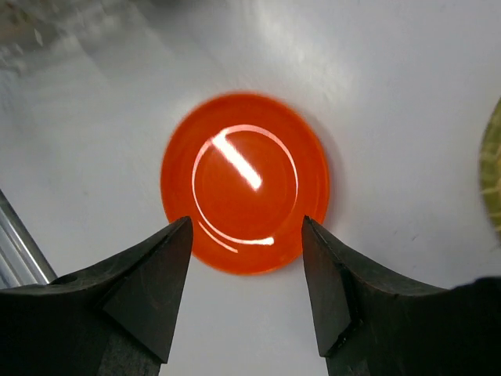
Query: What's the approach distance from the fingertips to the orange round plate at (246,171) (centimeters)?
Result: It's 9.7 centimeters.
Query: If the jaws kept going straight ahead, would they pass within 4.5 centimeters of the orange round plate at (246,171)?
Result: no
